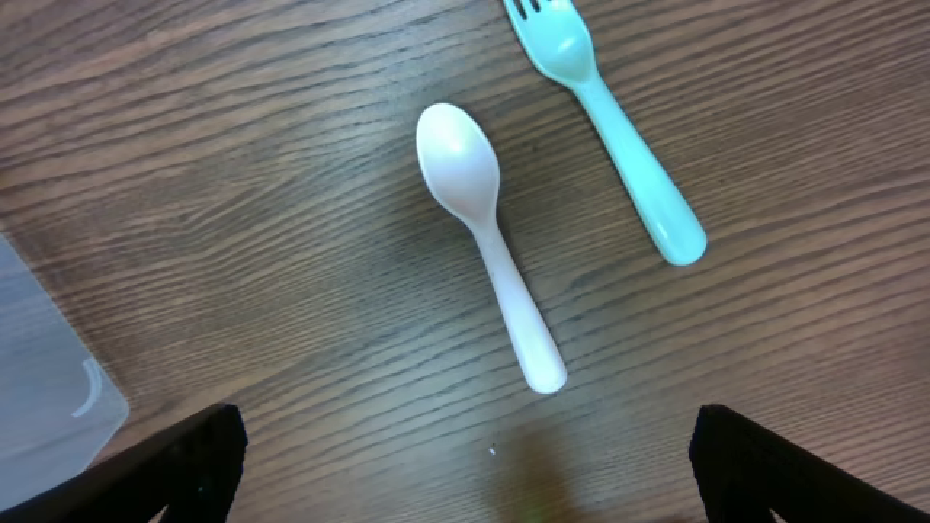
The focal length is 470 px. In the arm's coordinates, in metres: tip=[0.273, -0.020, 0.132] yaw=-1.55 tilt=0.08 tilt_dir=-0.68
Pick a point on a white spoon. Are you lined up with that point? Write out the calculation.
White spoon: at (459, 167)
Spot straight below the gripper: (446, 226)
Error right in the picture: about 0.006 m
Error up in the picture: about 0.031 m
Picture right, in the arm's axes = (cos(yaw), sin(yaw)) = (cos(-1.55), sin(-1.55)) = (0.021, -1.000)
Picture up, in the arm's axes = (-sin(yaw), cos(yaw)) = (1.000, 0.021)
Move = error right * picture right + error up * picture up = 0.006 * (0.021, -1.000) + 0.031 * (1.000, 0.021) = (0.031, -0.005) m
Target = tip + move = (0.273, -0.020) + (0.031, -0.005) = (0.304, -0.025) m
Length of the move = sqrt(0.031^2 + (-0.005)^2) = 0.031 m
Lined up (within 0.02 m)? 0.031 >= 0.02, so no
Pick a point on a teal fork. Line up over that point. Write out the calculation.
Teal fork: at (550, 28)
Spot straight below the gripper: (446, 226)
Error right in the picture: about 0.042 m
Error up in the picture: about 0.086 m
Picture right, in the arm's axes = (cos(yaw), sin(yaw)) = (cos(-1.55), sin(-1.55)) = (0.021, -1.000)
Picture up, in the arm's axes = (-sin(yaw), cos(yaw)) = (1.000, 0.021)
Move = error right * picture right + error up * picture up = 0.042 * (0.021, -1.000) + 0.086 * (1.000, 0.021) = (0.087, -0.040) m
Target = tip + move = (0.273, -0.020) + (0.087, -0.040) = (0.360, -0.060) m
Length of the move = sqrt(0.087^2 + (-0.040)^2) = 0.096 m
Lined up to begin with (within 0.02 m)? 0.096 >= 0.02, so no
